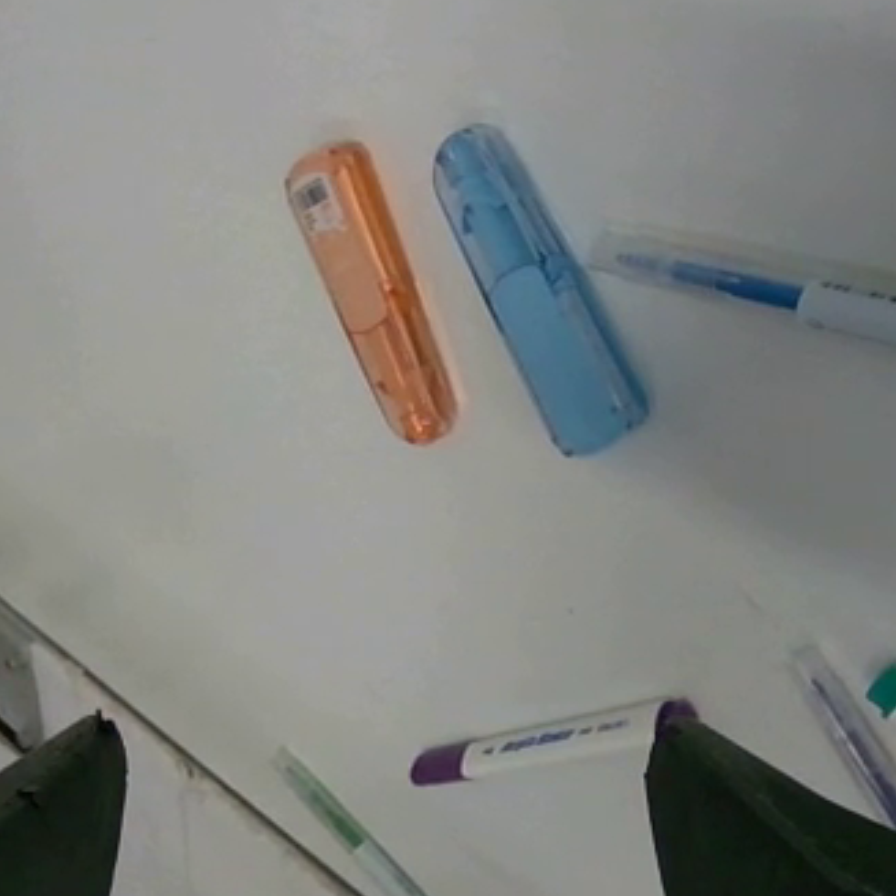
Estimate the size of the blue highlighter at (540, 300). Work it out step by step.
Physical size ≈ 8.4 cm
Edges: (456, 132), (612, 443)
Size in pixels = √((612 - 456)² + (443 - 132)²) = 348 px
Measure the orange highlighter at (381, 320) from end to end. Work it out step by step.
Physical size ≈ 8.4 cm
Edges: (319, 149), (425, 442)
Size in pixels = √((425 - 319)² + (442 - 149)²) = 312 px
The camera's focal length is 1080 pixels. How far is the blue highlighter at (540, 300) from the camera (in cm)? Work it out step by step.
Depth = focal length × physical size / size in pixels = 1080 × 8.4 / 348 = 26.1 cm
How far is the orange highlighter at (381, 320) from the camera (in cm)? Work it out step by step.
Depth = focal length × physical size / size in pixels = 1080 × 8.4 / 312 = 29.1 cm
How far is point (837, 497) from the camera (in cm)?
24.3
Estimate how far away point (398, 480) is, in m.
0.338
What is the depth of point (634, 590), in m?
0.294
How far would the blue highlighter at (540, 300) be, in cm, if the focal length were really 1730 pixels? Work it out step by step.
Depth = focal length × physical size / size in pixels = 1730 × 8.4 / 348 = 41.8 cm
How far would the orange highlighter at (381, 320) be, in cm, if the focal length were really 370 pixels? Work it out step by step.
Depth = focal length × physical size / size in pixels = 370 × 8.4 / 312 = 10.0 cm
